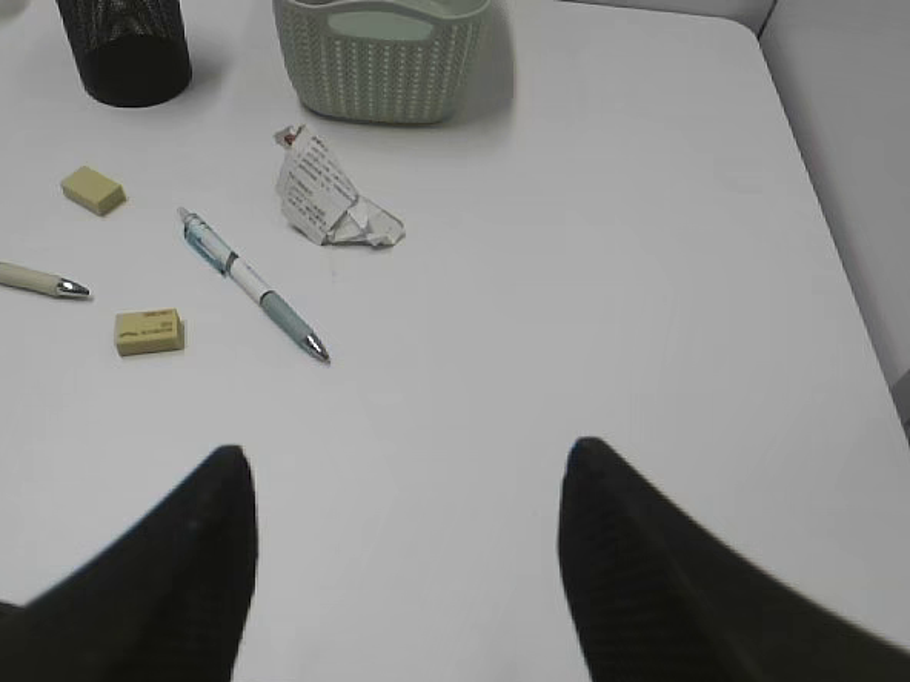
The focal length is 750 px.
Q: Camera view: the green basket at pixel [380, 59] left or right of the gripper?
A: left
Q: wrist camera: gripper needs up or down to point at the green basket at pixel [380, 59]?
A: up
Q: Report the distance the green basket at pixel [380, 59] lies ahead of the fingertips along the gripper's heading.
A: around 41.8 cm
